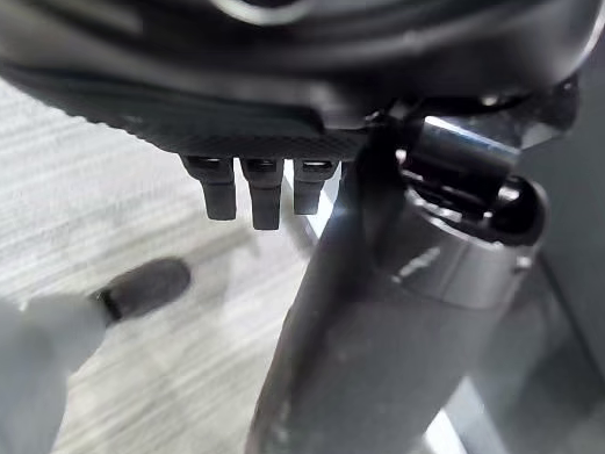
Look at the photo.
> Pixel x=281, y=453 from pixel x=101, y=406, distance? (in centimeters) Number only.
57.2
> Pixel x=268, y=433 from pixel x=156, y=333, distance? (in centimeters) Number only.
52.7
> Pixel x=396, y=210 from pixel x=348, y=157, distance? (in centimeters) Number only.
3.0
> Pixel x=348, y=157 — depth? (in centimeters) Number only.
8.7
> Between pixel x=268, y=433 and pixel x=181, y=429, which is nearer the lens?
pixel x=268, y=433
> Identify the one closer to the camera: pixel x=281, y=453 or pixel x=396, y=210.
pixel x=396, y=210
> Quick one: depth of pixel x=101, y=406? (in centimeters) Number only.
53.2
> Checking: how far is pixel x=156, y=333 from my camera right now? (in centimeters) Number only.
55.8
